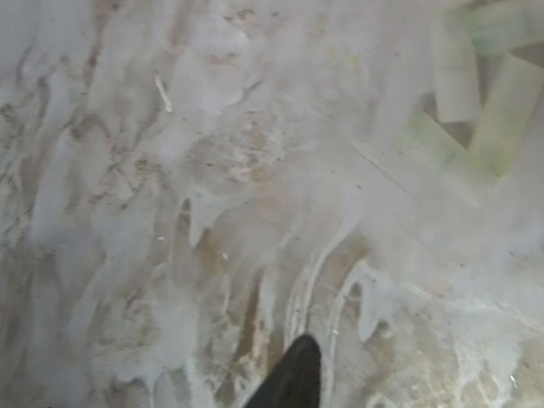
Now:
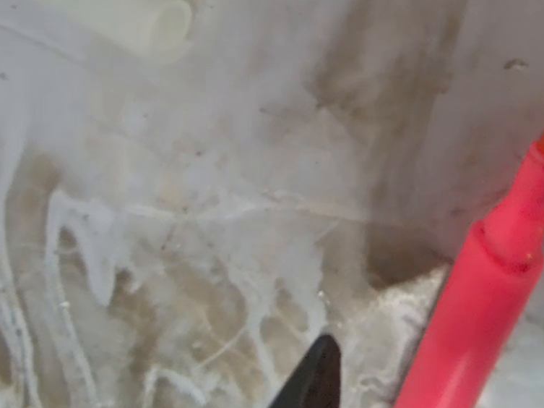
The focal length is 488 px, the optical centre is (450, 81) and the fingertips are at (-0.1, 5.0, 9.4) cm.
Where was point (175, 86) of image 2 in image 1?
[462, 223]
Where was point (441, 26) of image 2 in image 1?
out of view
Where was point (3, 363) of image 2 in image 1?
[274, 358]
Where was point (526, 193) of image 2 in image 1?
out of view
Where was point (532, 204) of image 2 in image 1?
out of view
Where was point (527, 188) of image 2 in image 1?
out of view
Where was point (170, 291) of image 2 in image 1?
[411, 345]
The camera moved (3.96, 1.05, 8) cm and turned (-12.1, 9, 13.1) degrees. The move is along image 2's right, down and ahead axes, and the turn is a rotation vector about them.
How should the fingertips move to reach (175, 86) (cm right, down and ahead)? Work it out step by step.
Same point in image 1: (462, 223)
Lens distortion: small
Corrected for the turn = (462, 223) rotated by (12.1, -9, -13.1) degrees = (406, 120)
Parallax in x = 406 - 175 = 231 px
Pixels from centre = 406 - 450 = -44 px
Depth = (focal length * move right - pixels from centre * move ahead) / parallax = (488 * 3.96 - (-44) * 8) / 231 = (1932.48 - (-352)) / 231 = 2284.48 / 231 = 9.9 cm
Right of the camera = (x - centre x) * depth / focal length = (175 - 450) * 9.9 / 488 = -5.6 cm
Down from the camera = (y - centre y) * depth / focal length = (86 - 81) * 9.9 / 488 = 0.1 cm
Offset = (right, down, depth) - fingertips = (-5.6, 0.1, 9.9) - (-0.1, 5.0, 9.4) = (-5.5, -4.9, 0.5) cm
If I closed now, would that point be between the fingertips? no
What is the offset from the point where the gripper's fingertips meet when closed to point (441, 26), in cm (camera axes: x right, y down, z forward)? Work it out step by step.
Same point in image 1: out of view, so can't triangulate
Estimated depth ~ 8.7 cm
Right of the camera = (x - centre x) * depth / focal length = (441 - 450) * 8.7 / 488 = -0.2 cm
Down from the camera = (y - centre y) * depth / focal length = (26 - 81) * 8.7 / 488 = -1.0 cm
Offset = (right, down, depth) - fingertips = (-0.2, -1.0, 8.7) - (-0.1, 5.0, 9.4) = (-0.1, -6.0, -0.7) cm
If I closed now, would that point be between the fingertips? no
